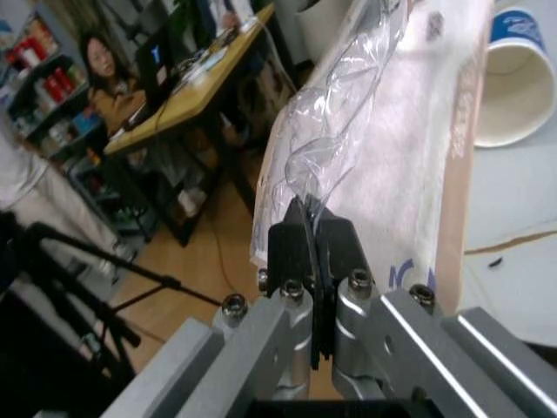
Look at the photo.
Q: Tell which is farther away: the point at (x=57, y=81) or the point at (x=146, y=97). Format: JSON
A: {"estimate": "point at (x=57, y=81)"}
Q: Between the point at (x=251, y=171) and the point at (x=53, y=287), which is nearer the lens? Format: JSON
A: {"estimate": "point at (x=53, y=287)"}
Q: please estimate depth for the point at (x=213, y=22)
Measure in meters. Format: JSON
A: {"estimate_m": 2.11}
Q: i need the depth for the point at (x=207, y=26)
Measure in meters. Format: JSON
A: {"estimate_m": 2.16}
Q: depth from camera for the point at (x=148, y=70)
Measure in meters. Format: JSON
A: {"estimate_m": 1.47}
Q: I need the actual distance from the point at (x=213, y=22) to the point at (x=251, y=171), not the on-screen one. Measure in meters. Format: JSON
A: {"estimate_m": 0.89}
Q: What's the length of the vector from the point at (x=148, y=70) to the point at (x=57, y=81), in meters? Format: JSON
A: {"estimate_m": 1.13}
